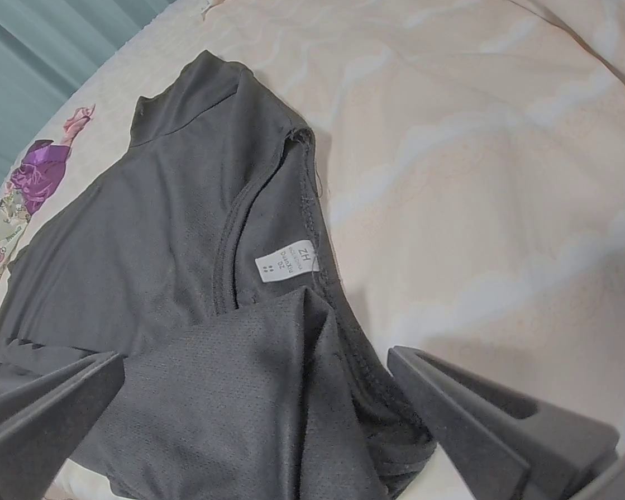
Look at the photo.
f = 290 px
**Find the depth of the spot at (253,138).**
Close to 205 mm.

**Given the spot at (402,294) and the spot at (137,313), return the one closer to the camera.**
Pretty sure it's the spot at (402,294).

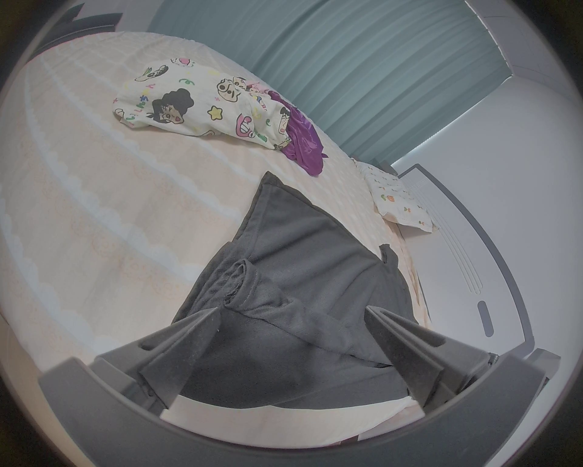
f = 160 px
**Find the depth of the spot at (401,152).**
Close to 1310 mm.

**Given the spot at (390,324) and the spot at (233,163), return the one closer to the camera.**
Pretty sure it's the spot at (390,324).

